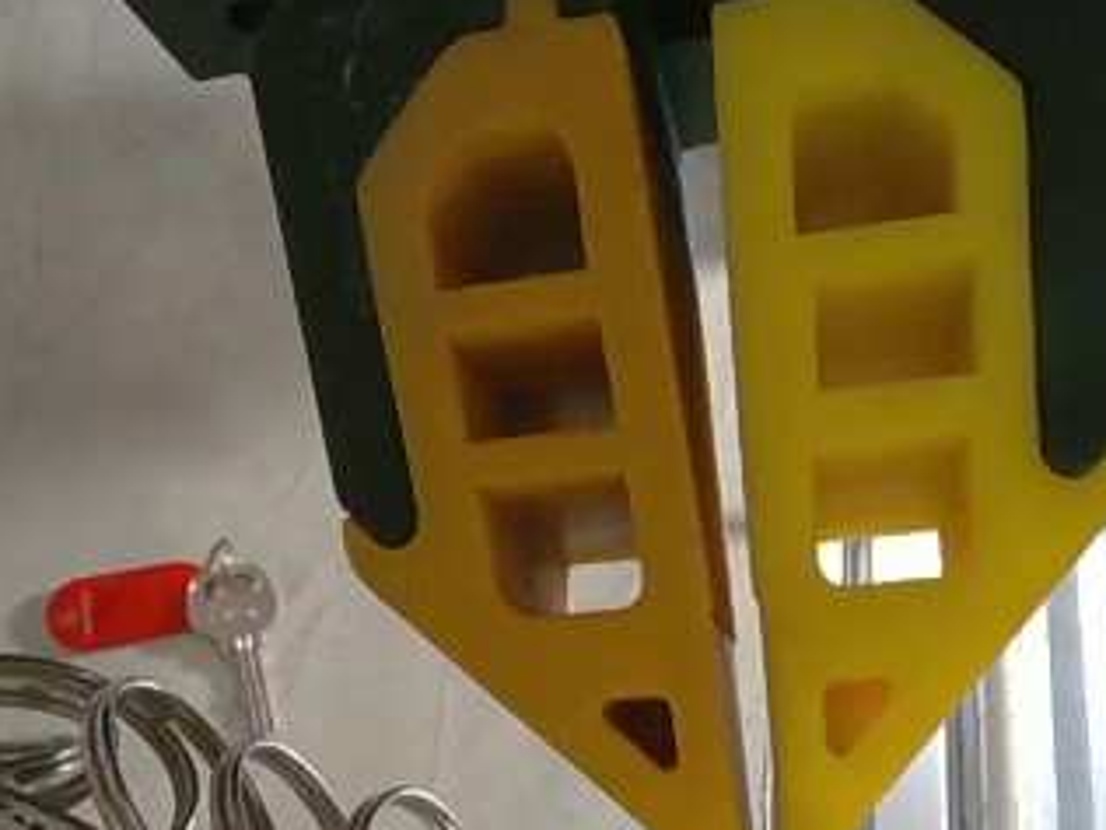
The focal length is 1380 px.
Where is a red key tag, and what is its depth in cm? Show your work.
Position in the image: (106, 611)
Endpoints: (46, 621), (187, 597)
Span in the image = √((187 - 46)² + (621 - 597)²) = 143 px
Physical span ≈ 4.1 cm
Distance from the camera = focal length × physical span / span in the image = 1380 × 4.1 / 143 = 39.6 cm
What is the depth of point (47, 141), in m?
0.47
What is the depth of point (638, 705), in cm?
10.1
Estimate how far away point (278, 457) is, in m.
0.42
